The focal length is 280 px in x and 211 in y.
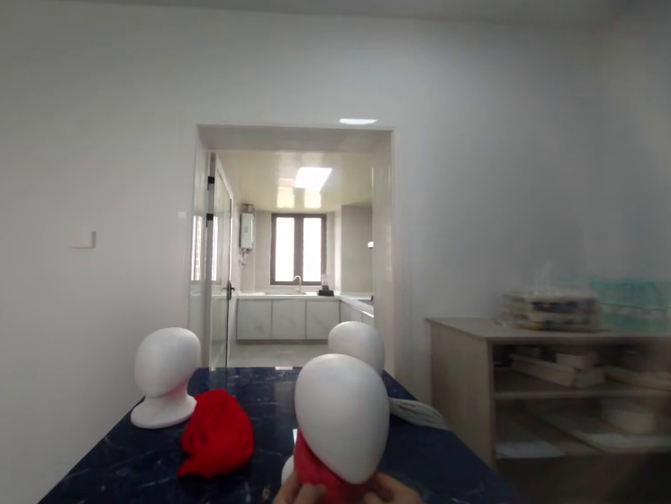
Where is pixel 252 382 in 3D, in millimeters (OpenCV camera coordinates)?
(-291, 606, 948)

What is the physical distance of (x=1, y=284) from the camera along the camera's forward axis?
0.894 metres

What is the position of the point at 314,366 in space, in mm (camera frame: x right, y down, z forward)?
(-41, 286, 530)

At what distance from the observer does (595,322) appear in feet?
3.848

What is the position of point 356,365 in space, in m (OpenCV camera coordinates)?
(0.035, 0.271, 0.518)

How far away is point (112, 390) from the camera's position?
0.904 m

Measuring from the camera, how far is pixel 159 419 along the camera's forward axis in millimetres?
626

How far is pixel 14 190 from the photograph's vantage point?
91.5 cm

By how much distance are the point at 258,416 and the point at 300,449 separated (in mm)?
337

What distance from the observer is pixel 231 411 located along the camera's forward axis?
27.08 inches

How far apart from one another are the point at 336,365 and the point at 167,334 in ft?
1.500

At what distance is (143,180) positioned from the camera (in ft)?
3.380

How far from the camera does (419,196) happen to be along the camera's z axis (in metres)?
1.825

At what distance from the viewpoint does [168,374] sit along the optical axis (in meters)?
0.642

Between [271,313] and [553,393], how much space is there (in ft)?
11.358
